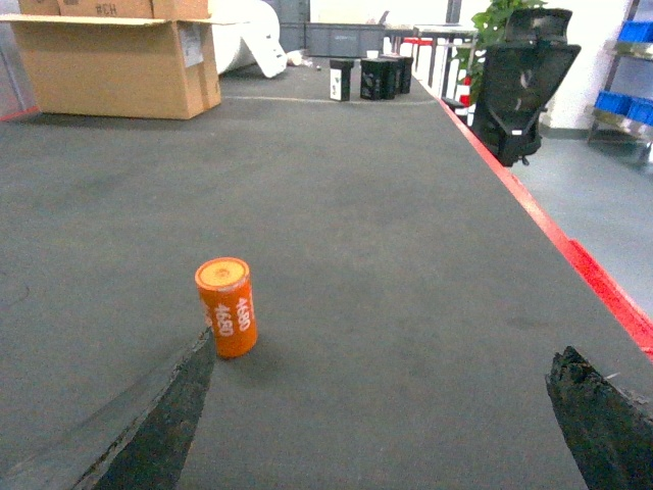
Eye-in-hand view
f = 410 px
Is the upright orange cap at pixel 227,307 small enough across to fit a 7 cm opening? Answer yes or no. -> yes
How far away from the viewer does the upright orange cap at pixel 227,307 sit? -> 34.4 cm
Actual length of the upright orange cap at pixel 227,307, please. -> 9.1 cm
